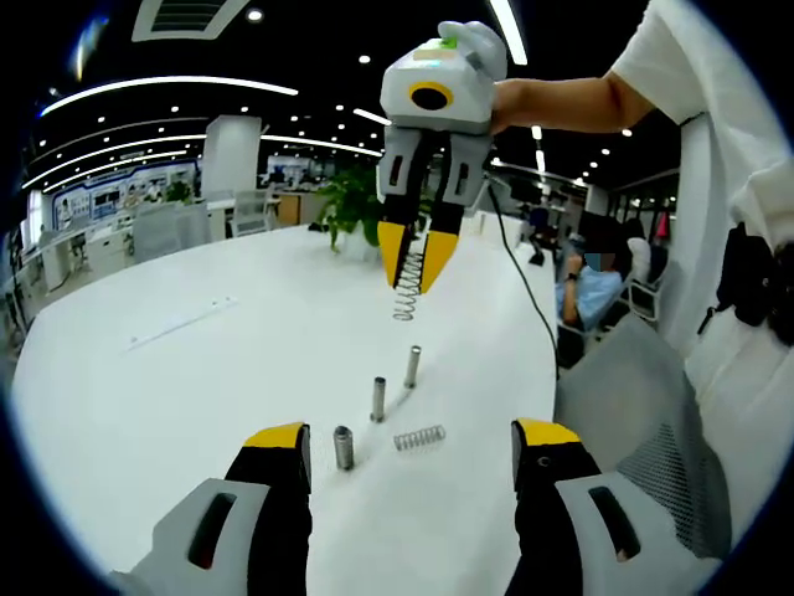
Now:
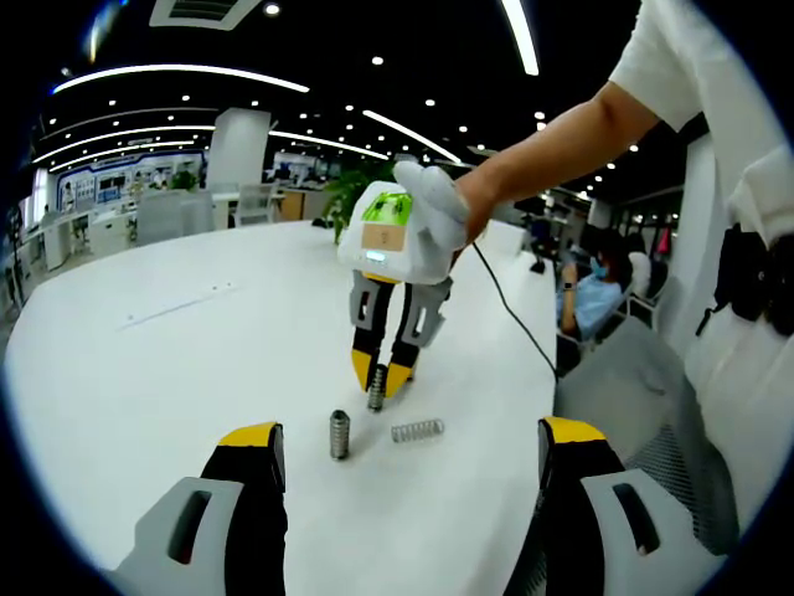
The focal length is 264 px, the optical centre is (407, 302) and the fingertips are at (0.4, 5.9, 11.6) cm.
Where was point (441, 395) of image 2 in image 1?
[442, 399]
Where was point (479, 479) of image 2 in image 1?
[478, 483]
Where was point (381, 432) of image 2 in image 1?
[384, 442]
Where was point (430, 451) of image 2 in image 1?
[432, 458]
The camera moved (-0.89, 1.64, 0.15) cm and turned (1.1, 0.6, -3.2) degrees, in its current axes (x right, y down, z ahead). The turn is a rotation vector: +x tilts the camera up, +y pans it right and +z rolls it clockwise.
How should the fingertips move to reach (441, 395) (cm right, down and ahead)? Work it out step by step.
Match in image 1: (442, 399)
Lens distortion: too large to triangulate
Depth ≈ 31.0 cm
Right of the camera ≈ 4.1 cm
Down from the camera ≈ 11.5 cm
From the fingertips = (right, down, depth) − fingertips = (4.1, 11.5, 31.0) − (0.4, 5.9, 11.6) = (3.7, 5.6, 19.4) cm
Would closing now pinch that exact spot? no
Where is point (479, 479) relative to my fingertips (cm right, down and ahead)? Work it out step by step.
Match in image 1: (478, 483)
Lens distortion: too large to triangulate
Depth ≈ 20.3 cm
Right of the camera ≈ 6.8 cm
Down from the camera ≈ 16.9 cm
From the fingertips = (right, down, depth) − fingertips = (6.8, 16.9, 20.3) − (0.4, 5.9, 11.6) = (6.4, 11.0, 8.7) cm
Would closing now pinch that exact spot? no
